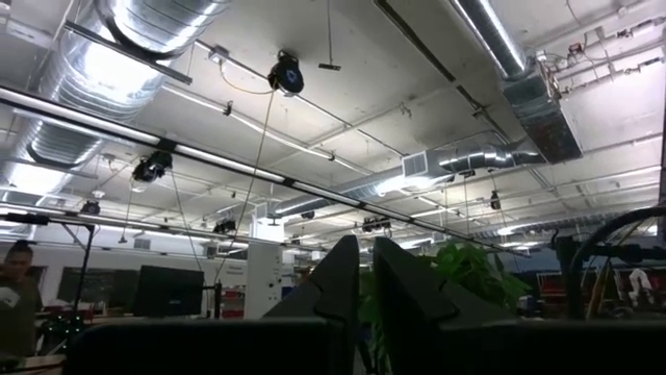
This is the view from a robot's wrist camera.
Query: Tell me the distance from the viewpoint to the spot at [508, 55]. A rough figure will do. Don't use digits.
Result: two hundred eleven centimetres
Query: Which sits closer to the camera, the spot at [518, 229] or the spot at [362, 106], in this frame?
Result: the spot at [362, 106]
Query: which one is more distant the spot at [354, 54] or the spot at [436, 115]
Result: the spot at [436, 115]
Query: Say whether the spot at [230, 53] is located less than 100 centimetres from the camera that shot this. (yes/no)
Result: no
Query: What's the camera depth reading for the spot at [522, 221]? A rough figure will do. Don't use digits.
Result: five hundred four centimetres
